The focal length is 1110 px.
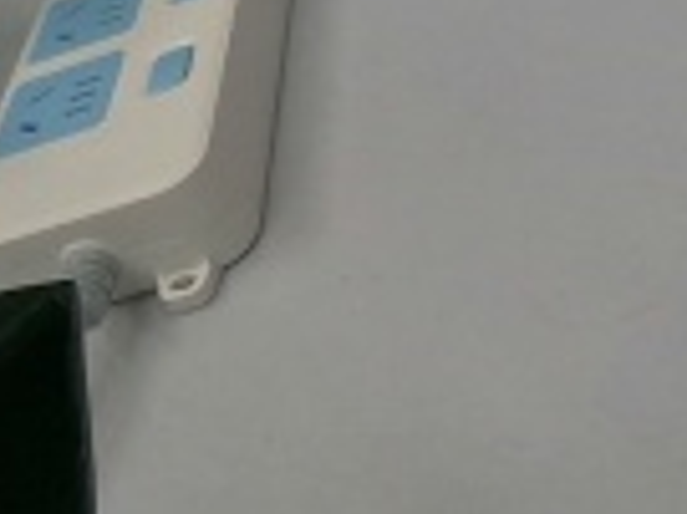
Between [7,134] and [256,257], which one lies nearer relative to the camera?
[256,257]

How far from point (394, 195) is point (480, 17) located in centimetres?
6.5

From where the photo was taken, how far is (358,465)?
0.708ft

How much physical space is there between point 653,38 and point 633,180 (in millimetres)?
48

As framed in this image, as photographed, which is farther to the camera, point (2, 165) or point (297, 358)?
point (2, 165)

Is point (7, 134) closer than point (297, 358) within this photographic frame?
No

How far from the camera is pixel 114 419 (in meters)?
0.26

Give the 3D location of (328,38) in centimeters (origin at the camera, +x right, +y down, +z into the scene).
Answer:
(-0.3, -6.4, 32.4)

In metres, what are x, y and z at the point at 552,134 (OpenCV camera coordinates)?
(0.049, -0.029, 0.254)

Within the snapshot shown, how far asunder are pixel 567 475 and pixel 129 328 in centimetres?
12.4

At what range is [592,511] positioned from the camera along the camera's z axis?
186 millimetres

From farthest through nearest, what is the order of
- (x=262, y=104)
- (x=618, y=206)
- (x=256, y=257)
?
(x=262, y=104), (x=256, y=257), (x=618, y=206)

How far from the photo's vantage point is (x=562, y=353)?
8.30 inches

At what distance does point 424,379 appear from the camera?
223 mm

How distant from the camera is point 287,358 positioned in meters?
0.24

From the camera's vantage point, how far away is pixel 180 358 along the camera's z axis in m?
0.26

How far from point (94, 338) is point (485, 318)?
104 millimetres

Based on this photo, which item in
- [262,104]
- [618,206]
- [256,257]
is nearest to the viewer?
[618,206]

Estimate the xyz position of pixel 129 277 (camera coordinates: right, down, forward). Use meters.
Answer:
(-0.049, 0.005, 0.269)

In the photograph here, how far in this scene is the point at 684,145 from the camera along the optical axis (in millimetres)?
232

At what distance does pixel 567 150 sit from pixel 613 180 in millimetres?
17

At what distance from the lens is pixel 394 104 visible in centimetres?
28.9
